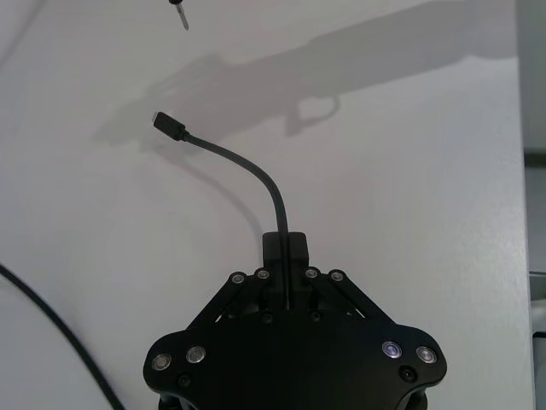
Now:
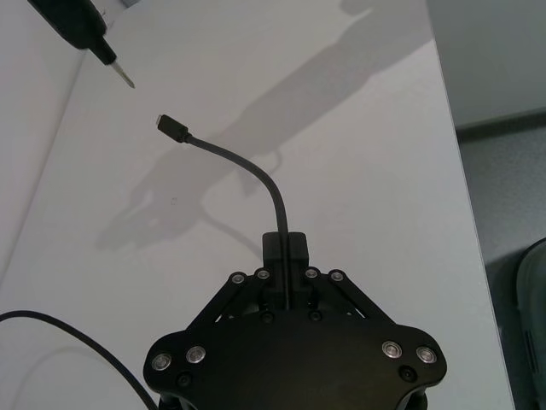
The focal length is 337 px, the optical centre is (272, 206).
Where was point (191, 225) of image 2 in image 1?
[188, 180]
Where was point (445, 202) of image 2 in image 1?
[493, 224]
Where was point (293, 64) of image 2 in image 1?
[341, 27]
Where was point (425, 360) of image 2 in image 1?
on the gripper
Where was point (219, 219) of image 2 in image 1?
[223, 180]
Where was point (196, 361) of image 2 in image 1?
on the gripper
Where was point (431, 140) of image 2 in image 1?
[488, 150]
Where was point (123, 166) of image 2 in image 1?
[118, 94]
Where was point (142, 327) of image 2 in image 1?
[108, 284]
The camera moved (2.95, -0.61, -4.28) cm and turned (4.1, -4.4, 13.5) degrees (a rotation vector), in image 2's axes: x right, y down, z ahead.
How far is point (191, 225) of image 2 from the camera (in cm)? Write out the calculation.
Match in image 1: (188, 180)
Lens distortion: small
Without the rotation = (188, 180) rotated by (-4.1, 4.4, -13.5) degrees = (214, 221)
Shift in x = 214 - 191 = 23 px
Pixels from centre = 214 - 272 = -58 px
Depth = (focal length * move right - pixels from centre * move ahead) / shift = (337 * 2.95 - (-58) * (-4.28)) / 23 = (994.15 - 248.24) / 23 = 745.91 / 23 = 32.4 cm
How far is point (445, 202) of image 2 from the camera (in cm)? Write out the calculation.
Match in image 1: (493, 224)
Lens distortion: small
Without the rotation = (493, 224) rotated by (-4.1, 4.4, -13.5) degrees = (533, 191)
Shift in x = 533 - 445 = 88 px
Pixels from centre = 533 - 272 = 261 px
Depth = (focal length * move right - pixels from centre * move ahead) / shift = (337 * 2.95 - 261 * (-4.28)) / 88 = (994.15 - (-1117.08)) / 88 = 2111.23 / 88 = 24.0 cm
